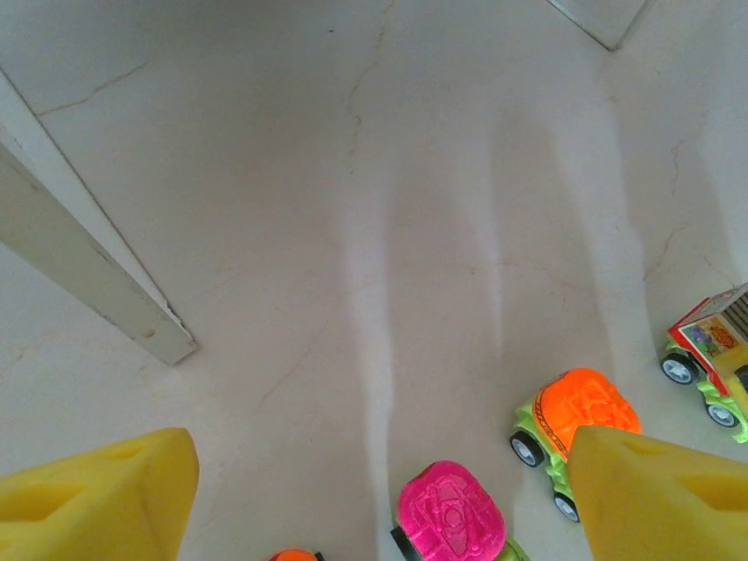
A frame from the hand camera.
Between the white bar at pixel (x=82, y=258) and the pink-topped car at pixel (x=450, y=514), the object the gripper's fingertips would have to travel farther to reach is the white bar.
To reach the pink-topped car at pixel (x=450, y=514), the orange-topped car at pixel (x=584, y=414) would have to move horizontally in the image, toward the left.
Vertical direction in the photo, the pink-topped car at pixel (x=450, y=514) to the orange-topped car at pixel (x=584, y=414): up.
